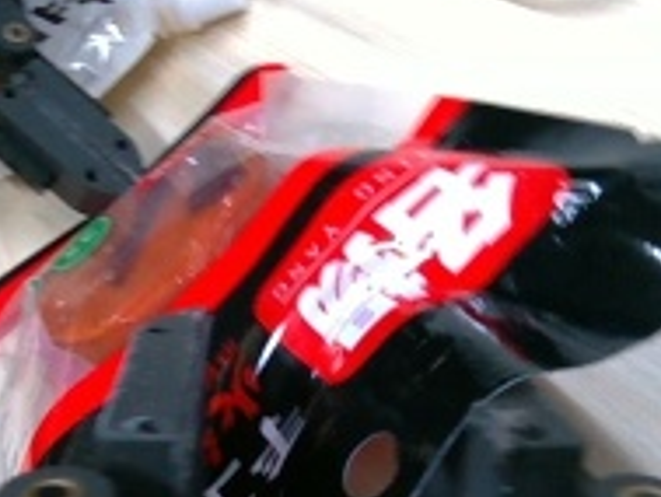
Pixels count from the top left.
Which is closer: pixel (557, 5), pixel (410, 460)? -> pixel (410, 460)
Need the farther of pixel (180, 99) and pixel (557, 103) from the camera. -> pixel (180, 99)
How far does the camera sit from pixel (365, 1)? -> around 22.6 centimetres
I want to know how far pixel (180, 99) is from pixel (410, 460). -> around 16.5 centimetres
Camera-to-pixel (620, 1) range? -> around 19.7 centimetres
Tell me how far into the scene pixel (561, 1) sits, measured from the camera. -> around 20.2 centimetres
